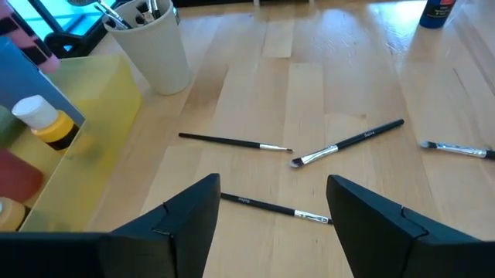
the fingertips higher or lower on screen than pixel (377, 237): Higher.
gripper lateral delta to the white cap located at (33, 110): Left: 21 cm.
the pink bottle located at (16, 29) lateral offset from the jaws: Left: 25 cm.
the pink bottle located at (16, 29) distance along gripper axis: 18 cm.
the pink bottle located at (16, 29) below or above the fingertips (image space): Above.
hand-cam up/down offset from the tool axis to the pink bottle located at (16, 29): Up: 8 cm.
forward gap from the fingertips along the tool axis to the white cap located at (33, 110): 12 cm.
